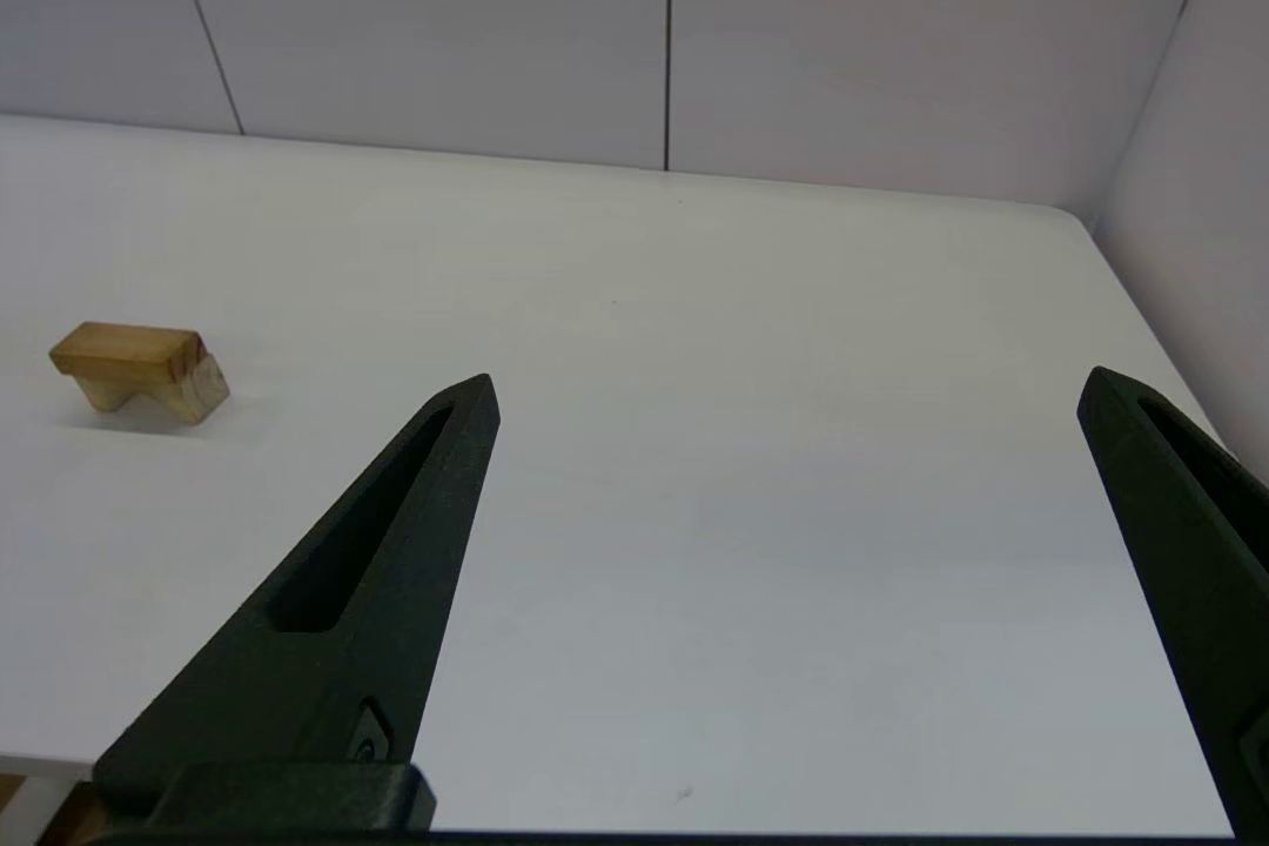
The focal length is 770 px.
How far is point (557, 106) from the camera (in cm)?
62.6
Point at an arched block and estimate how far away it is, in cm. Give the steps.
Pixel: (138, 369)
Edge pixels: (51, 360), (225, 382)
Size in pixels = √((225 - 51)² + (382 - 360)²) = 175 px
Actual size ≈ 8.5 cm
Depth = focal length · actual size / size in pixels = 770 · 8.5 / 175 = 37.4 cm
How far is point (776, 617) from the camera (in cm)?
33.4
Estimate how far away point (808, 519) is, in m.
0.38
